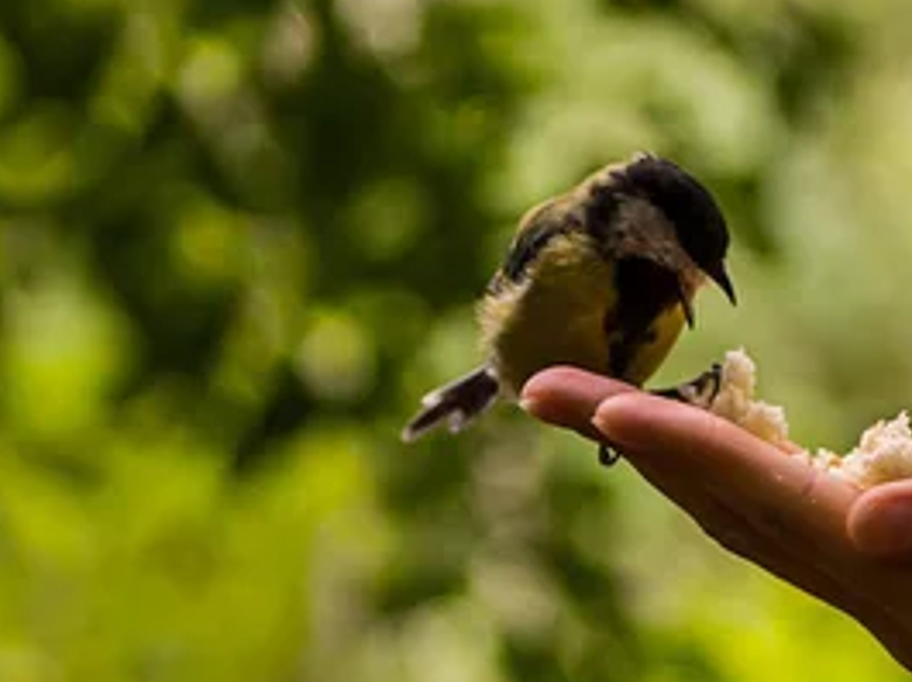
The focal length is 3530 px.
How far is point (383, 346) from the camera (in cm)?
105.6
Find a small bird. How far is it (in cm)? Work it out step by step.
Position in the image: (593, 287)
Edge pixels: (404, 439), (710, 194)
Size in the image = sqrt((710 - 404)^2 + (439 - 194)^2) = 392 px
Real size ≈ 8.8 cm
Distance = focal length * real size / size in the image = 3530 * 8.8 / 392 = 79.2 cm
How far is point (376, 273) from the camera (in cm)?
105.1
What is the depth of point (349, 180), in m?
1.053
